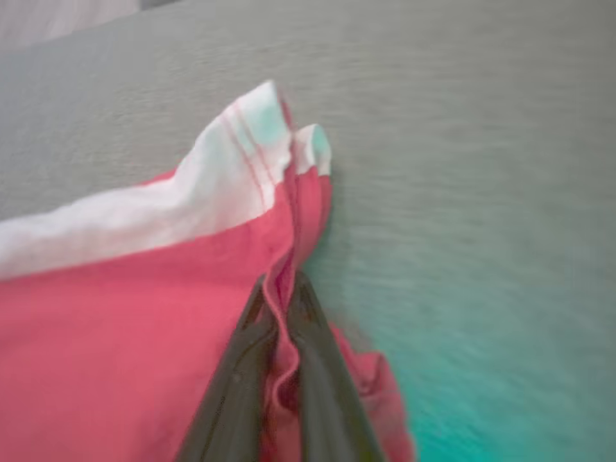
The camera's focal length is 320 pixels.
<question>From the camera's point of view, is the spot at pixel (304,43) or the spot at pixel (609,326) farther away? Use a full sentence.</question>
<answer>Of the spot at pixel (609,326) and the spot at pixel (304,43), the camera is farther from the spot at pixel (304,43).</answer>
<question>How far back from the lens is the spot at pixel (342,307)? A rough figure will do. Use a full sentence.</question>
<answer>The spot at pixel (342,307) is at a depth of 0.10 m.</answer>
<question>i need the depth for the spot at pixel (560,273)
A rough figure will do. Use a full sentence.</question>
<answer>From the lens, the spot at pixel (560,273) is about 0.09 m away.</answer>
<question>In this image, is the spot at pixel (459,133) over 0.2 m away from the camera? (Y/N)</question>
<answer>N.</answer>
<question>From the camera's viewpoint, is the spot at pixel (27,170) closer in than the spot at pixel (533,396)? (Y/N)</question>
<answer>N.</answer>
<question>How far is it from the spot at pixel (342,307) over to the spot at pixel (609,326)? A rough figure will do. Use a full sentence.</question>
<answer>The distance separating the spot at pixel (342,307) and the spot at pixel (609,326) is roughly 0.07 m.</answer>
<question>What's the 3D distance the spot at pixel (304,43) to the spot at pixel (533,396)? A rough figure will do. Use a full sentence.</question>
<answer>The distance of the spot at pixel (304,43) from the spot at pixel (533,396) is about 0.16 m.</answer>
